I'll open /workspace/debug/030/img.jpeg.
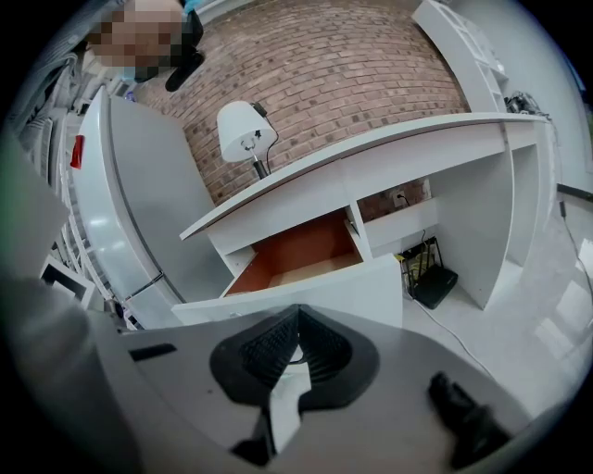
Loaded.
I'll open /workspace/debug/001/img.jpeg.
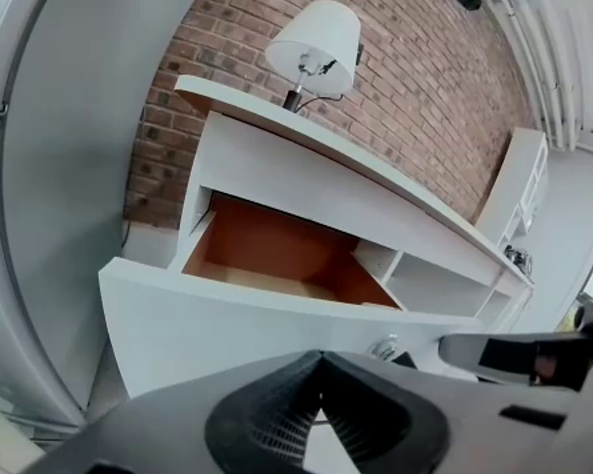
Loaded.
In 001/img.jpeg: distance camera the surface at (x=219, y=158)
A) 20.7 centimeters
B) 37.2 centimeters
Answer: A)
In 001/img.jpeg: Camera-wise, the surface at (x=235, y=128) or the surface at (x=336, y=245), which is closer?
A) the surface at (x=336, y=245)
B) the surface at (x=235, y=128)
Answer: B)
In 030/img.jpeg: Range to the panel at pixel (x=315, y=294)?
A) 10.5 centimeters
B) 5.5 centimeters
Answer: A)
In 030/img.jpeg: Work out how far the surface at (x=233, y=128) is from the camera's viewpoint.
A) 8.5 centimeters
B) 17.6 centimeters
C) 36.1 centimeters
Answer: C)
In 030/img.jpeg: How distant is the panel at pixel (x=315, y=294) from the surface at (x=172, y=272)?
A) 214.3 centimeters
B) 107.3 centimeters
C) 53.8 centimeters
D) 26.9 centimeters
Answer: C)
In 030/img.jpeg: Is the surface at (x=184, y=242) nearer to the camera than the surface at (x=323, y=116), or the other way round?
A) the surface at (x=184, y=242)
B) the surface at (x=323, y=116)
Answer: A)
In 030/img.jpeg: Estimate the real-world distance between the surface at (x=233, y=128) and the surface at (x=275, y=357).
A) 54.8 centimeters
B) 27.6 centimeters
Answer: A)
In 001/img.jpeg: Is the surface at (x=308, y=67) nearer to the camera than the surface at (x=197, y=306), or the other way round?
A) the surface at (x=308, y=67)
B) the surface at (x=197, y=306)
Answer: B)
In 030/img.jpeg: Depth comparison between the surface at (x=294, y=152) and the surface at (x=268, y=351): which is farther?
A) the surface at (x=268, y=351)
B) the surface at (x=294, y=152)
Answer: B)
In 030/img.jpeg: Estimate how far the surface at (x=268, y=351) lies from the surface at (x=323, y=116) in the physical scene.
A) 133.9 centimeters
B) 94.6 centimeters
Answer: B)
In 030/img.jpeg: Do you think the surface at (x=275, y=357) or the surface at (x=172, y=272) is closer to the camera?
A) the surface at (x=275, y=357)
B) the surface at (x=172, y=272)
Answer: A)
